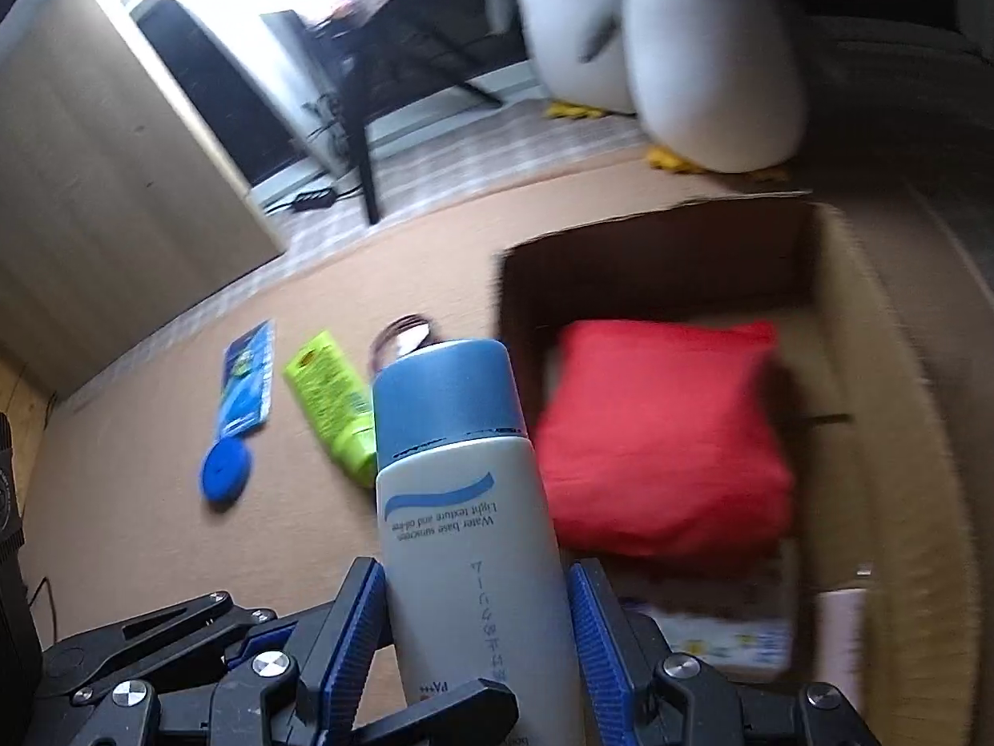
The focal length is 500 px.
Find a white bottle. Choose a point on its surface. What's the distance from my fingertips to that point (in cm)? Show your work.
Where the fingertips would meet: at (478, 580), depth: about 12.9 cm
White bottle: at (478, 605), depth: about 10.7 cm
Forward = object depth - fingertip depth = 10.7 - 12.9 = -2.2 cm
Right of the fingertips: about 0.0 cm
Down from the fingertips: about 0.0 cm
Straight-line distance = sqrt(forward^2 + right^2 + down^2) = sqrt((-2.2)^2 + 0.0^2 + 0.0^2) = 2.2 cm
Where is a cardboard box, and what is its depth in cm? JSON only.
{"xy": [852, 409], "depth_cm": 18.4}
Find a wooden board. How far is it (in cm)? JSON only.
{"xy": [91, 210], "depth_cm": 38.2}
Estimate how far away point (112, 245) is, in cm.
42.5
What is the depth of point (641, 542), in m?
0.15
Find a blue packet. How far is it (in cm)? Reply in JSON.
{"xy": [247, 366], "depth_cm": 38.0}
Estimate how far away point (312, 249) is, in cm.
43.8
